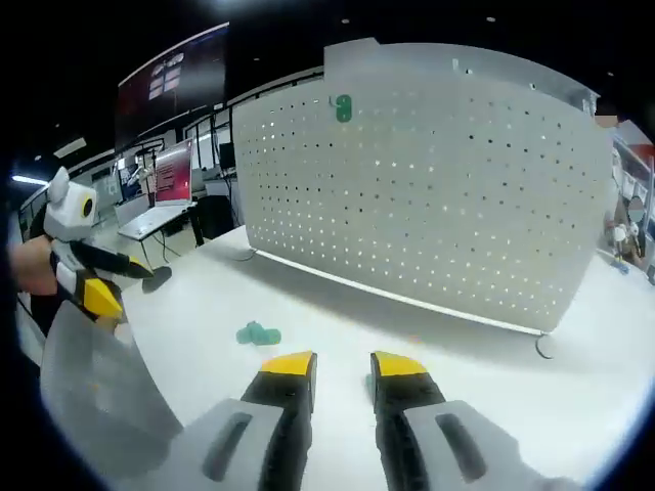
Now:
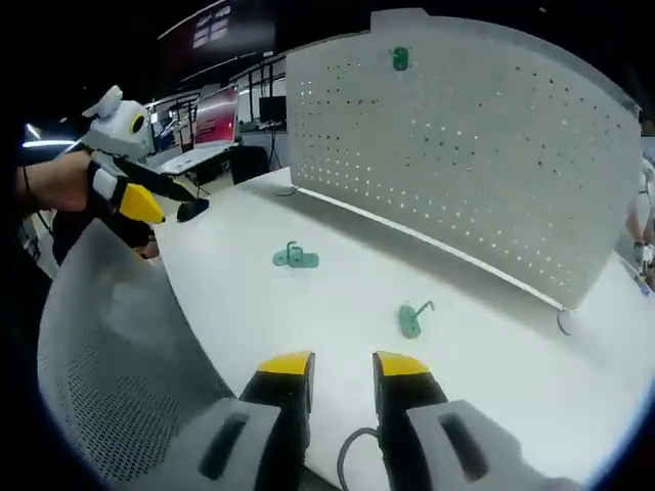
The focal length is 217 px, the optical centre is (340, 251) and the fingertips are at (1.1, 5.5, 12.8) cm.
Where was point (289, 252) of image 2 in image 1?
[251, 329]
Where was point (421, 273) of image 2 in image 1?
[386, 334]
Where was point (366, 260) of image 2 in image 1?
[328, 328]
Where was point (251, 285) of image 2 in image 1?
[219, 367]
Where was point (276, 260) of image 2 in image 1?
[240, 338]
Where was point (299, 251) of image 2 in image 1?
[261, 327]
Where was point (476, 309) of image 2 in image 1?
[448, 363]
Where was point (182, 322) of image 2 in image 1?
[158, 396]
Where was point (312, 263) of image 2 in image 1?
[275, 339]
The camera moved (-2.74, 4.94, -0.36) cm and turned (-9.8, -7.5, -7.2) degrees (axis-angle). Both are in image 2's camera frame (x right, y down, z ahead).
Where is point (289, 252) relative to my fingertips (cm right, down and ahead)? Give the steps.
Same point in image 1: (251, 329)
Lens distortion: too large to triangulate
Estimated depth ~ 33.4 cm
Right of the camera ~ -8.1 cm
Down from the camera ~ 0.1 cm
Offset = (right, down, depth) - fingertips = (-8.1, 0.1, 33.4) - (1.1, 5.5, 12.8) = (-9.2, -5.4, 20.6) cm
Is that point where the fingertips would close? no
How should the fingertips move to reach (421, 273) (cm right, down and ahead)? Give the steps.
Same point in image 1: (386, 334)
Lens distortion: too large to triangulate
Estimated depth ~ 31.3 cm
Right of the camera ~ 12.3 cm
Down from the camera ~ 3.4 cm
Offset = (right, down, depth) - fingertips = (12.3, 3.4, 31.3) - (1.1, 5.5, 12.8) = (11.2, -2.1, 18.5) cm
Is that point where the fingertips would close? no
